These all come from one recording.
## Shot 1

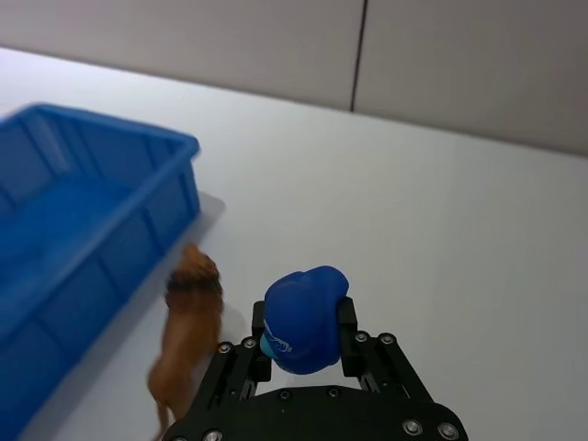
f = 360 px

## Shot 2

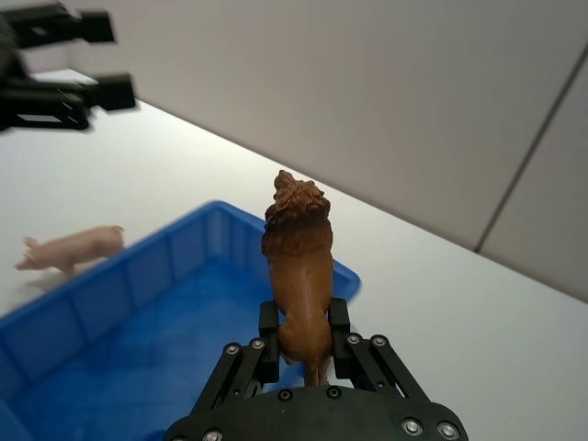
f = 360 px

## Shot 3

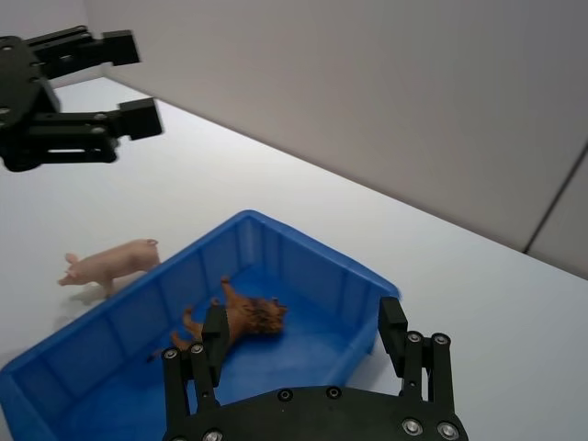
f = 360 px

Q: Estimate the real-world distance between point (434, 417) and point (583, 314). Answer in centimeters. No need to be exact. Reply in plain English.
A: The estimated distance from point (583, 314) to point (434, 417) is 38 centimetres.
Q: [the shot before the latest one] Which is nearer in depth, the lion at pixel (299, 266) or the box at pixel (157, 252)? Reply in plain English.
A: Of the lion at pixel (299, 266) and the box at pixel (157, 252), the shallower in depth is the lion.
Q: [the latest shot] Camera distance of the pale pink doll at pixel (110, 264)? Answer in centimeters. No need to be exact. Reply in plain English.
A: The camera is separated from the pale pink doll at pixel (110, 264) by 36 centimetres.
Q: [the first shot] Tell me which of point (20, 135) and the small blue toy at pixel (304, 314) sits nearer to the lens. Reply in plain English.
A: Of point (20, 135) and the small blue toy at pixel (304, 314), the lower depth value goes to the small blue toy at pixel (304, 314).
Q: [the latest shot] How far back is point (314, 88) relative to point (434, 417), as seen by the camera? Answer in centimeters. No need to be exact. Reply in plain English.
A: From the viewpoint, point (314, 88) is farther than point (434, 417) by approximately 44 centimetres.
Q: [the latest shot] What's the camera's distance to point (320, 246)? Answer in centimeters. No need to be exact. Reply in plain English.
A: From the lens, point (320, 246) is about 34 centimetres away.
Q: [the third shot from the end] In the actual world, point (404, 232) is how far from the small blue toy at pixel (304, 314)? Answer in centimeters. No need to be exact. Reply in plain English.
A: Taking depth into account, point (404, 232) and the small blue toy at pixel (304, 314) are 20 centimetres apart.
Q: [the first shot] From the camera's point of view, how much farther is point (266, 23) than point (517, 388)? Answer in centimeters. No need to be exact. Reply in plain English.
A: The depth of point (266, 23) minus the depth of point (517, 388) comes out to 22 centimetres.
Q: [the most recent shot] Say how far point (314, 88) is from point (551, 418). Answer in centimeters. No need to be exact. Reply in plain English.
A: Point (551, 418) lies at a distance from point (314, 88) of about 47 centimetres.
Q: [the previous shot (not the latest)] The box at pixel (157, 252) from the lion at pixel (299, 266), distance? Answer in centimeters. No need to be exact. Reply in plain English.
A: The segment joining the box at pixel (157, 252) and the lion at pixel (299, 266) has a length of 21 centimetres.
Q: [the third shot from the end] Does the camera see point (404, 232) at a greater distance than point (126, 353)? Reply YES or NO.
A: YES
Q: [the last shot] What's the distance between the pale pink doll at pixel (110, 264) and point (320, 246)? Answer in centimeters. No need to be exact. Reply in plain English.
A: Measured in 3D, the distance from the pale pink doll at pixel (110, 264) to point (320, 246) is 21 centimetres.
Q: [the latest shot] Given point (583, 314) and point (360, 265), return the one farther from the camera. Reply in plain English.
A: Between point (583, 314) and point (360, 265), the object deeper in the scene is point (583, 314).
